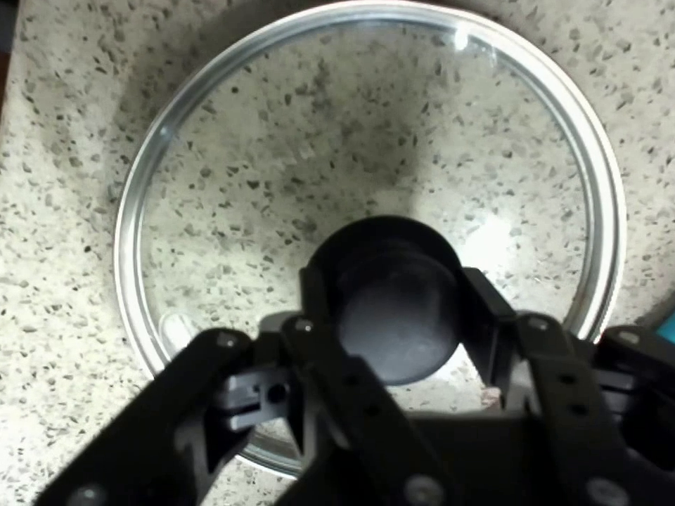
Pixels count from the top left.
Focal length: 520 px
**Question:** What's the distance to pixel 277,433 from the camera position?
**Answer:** 0.230 meters

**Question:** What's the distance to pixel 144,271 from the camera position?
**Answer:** 0.204 meters

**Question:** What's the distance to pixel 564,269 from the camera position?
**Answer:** 0.217 meters

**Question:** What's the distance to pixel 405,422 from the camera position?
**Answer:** 0.085 meters

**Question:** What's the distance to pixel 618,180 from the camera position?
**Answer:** 0.205 meters

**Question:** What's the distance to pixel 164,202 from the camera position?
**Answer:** 0.196 meters

